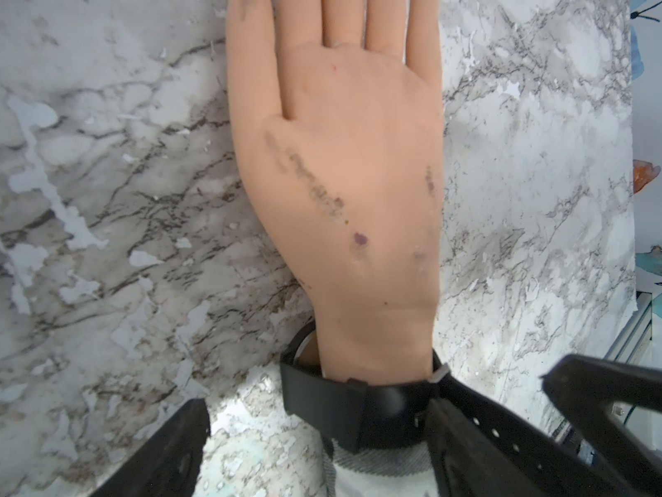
- the watch fingertip range (inches): 0.8
